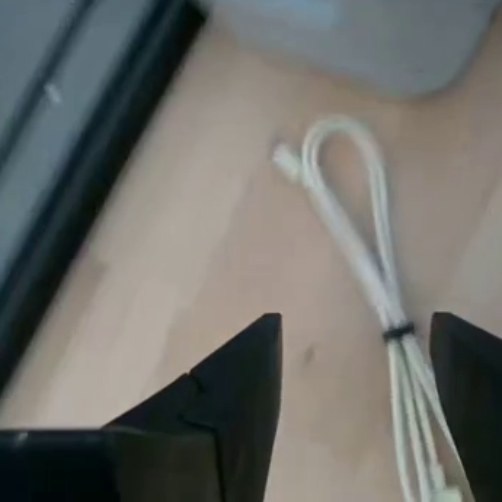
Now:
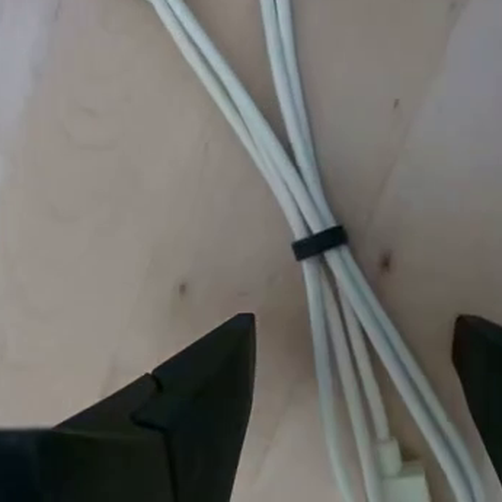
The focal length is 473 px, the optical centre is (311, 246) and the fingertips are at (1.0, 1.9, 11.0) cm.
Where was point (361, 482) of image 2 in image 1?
[420, 497]
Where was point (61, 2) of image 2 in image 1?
[253, 179]
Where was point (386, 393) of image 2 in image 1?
[434, 433]
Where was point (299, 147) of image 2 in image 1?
[386, 263]
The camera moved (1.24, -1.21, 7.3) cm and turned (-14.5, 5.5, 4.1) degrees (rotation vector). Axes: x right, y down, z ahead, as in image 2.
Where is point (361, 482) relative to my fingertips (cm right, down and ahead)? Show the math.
Same point in image 1: (420, 497)
Lens distortion: small
Corrected for the turn = (420, 497) rotated by (14.5, -5.5, -4.1) degrees = (377, 351)
Shift in y = 351 - 482 = -131 px
Pixels from centre = 351 - 246 = 105 px
Depth = (focal length × move down - pixels from centre × move ahead) / shift = (473 × (-1.21) - 105 × 7.3) / (-131) = (-572.33 - 766.5) / (-131) = -1338.83 / (-131) = 10.2 cm
Right of the camera = (x - centre x) × depth / focal length = (361 - 311) × 10.2 / 473 = 1.1 cm
Down from the camera = (y - centre y) × depth / focal length = (482 - 246) × 10.2 / 473 = 5.1 cm
Offset = (right, down, depth) - fingertips = (1.1, 5.1, 10.2) - (1.0, 1.9, 11.0) = (0.1, 3.2, -0.8) cm
Between the fingers? no
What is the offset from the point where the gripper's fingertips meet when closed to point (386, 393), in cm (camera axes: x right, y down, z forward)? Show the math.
Same point in image 1: (434, 433)
Lens distortion: small
Corrected for the turn = (434, 433) rotated by (14.5, -5.5, -4.1) degrees = (388, 296)
Shift in y = 296 - 393 = -97 px
Pixels from centre = 296 - 246 = 50 px
Depth = (focal length × move down - pixels from centre × move ahead) / shift = (473 × (-1.21) - 50 × 7.3) / (-97) = (-572.33 - 365) / (-97) = -937.33 / (-97) = 9.7 cm
Right of the camera = (x - centre x) × depth / focal length = (386 - 311) × 9.7 / 473 = 1.5 cm
Down from the camera = (y - centre y) × depth / focal length = (393 - 246) × 9.7 / 473 = 3.0 cm
Offset = (right, down, depth) - fingertips = (1.5, 3.0, 9.7) - (1.0, 1.9, 11.0) = (0.5, 1.1, -1.3) cm
Between the fingers? yes
